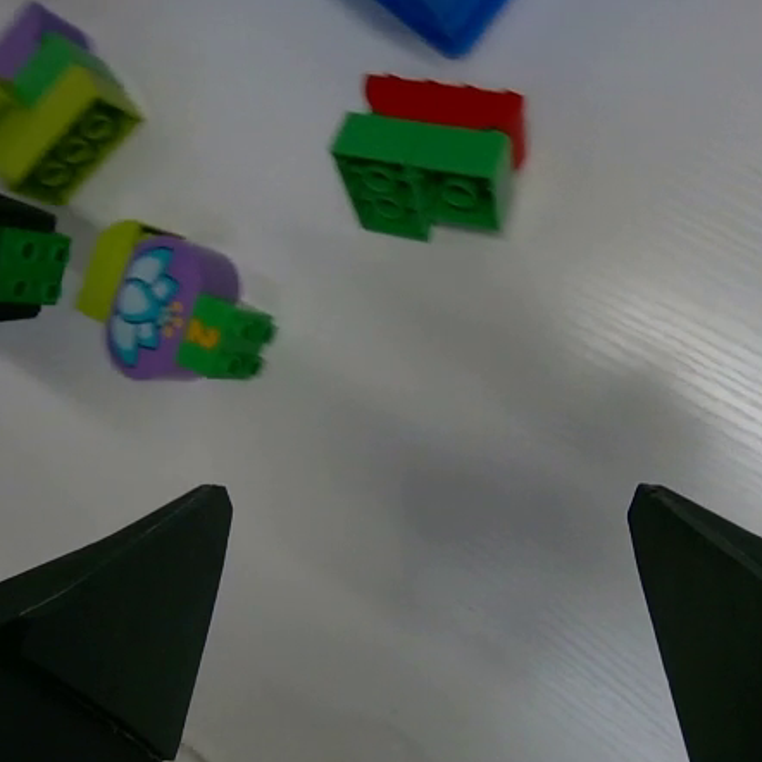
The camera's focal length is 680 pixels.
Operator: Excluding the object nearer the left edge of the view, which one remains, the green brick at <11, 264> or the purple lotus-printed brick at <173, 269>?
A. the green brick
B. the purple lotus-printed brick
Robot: B
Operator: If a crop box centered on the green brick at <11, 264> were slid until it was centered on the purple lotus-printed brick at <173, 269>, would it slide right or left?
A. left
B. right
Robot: B
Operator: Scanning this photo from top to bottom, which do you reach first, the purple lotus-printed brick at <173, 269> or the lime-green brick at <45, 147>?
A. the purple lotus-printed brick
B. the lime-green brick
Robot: B
